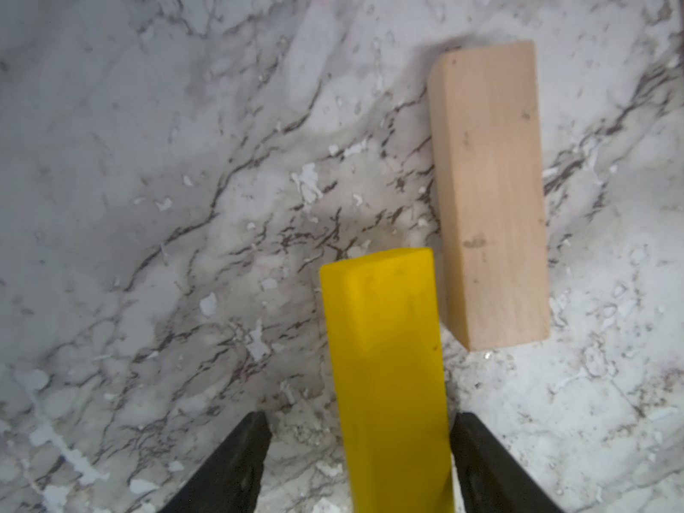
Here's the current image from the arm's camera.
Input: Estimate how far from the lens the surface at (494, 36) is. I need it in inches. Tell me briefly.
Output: The distance between the lens and the surface at (494, 36) is 3.4 in.
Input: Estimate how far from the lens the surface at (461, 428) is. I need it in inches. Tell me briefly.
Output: The distance between the lens and the surface at (461, 428) is 3.2 in.
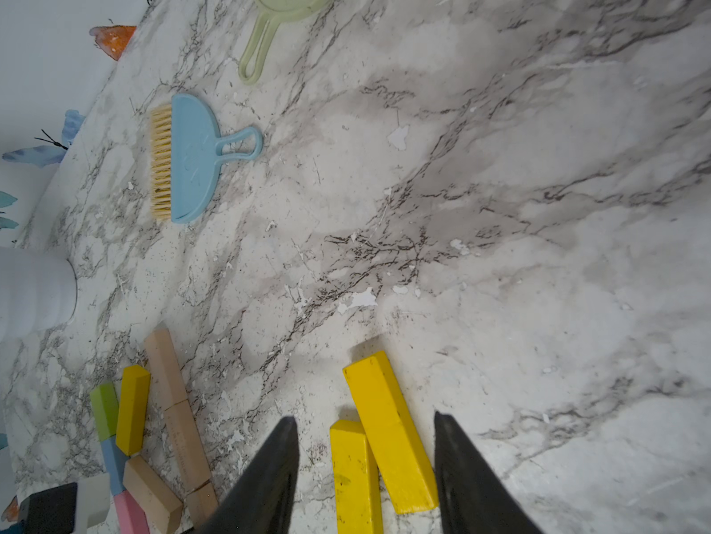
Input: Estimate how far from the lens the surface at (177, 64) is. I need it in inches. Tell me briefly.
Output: The distance between the lens and the surface at (177, 64) is 12.5 in.
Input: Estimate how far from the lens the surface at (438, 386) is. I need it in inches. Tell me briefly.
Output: The distance between the lens and the surface at (438, 386) is 7.6 in.
